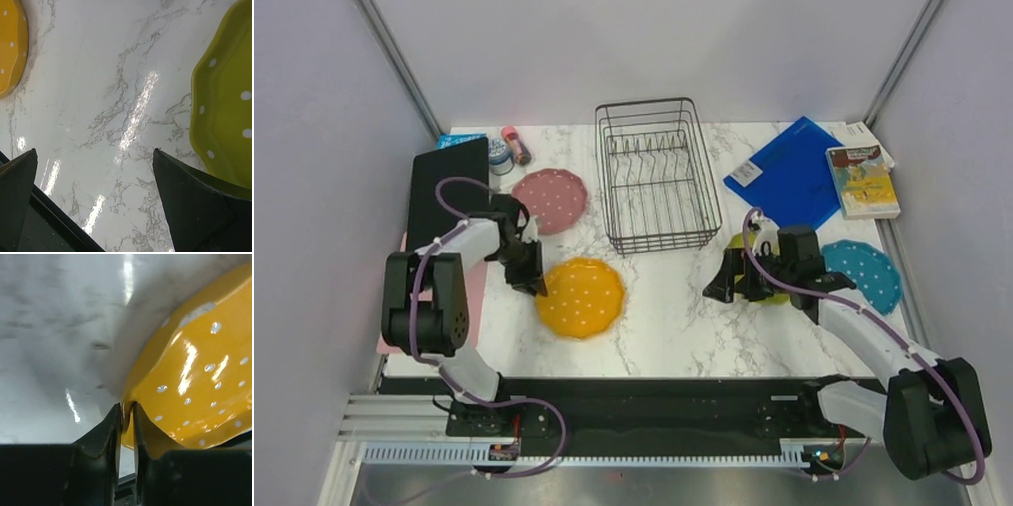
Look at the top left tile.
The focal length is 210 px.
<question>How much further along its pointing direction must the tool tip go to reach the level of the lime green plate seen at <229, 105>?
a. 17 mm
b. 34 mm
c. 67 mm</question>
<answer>b</answer>
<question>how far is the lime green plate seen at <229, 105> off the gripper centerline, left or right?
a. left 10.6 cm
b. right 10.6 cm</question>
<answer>b</answer>
